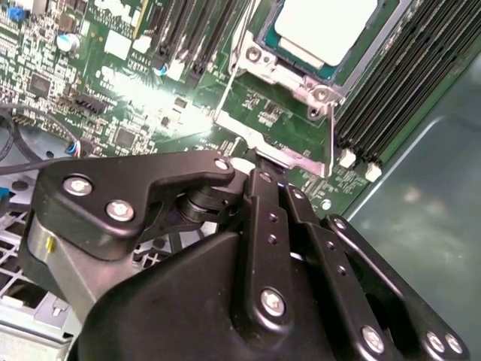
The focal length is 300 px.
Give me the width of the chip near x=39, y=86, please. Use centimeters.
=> About 1.1 cm.
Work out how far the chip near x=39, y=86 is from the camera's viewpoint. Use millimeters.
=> About 182 mm.
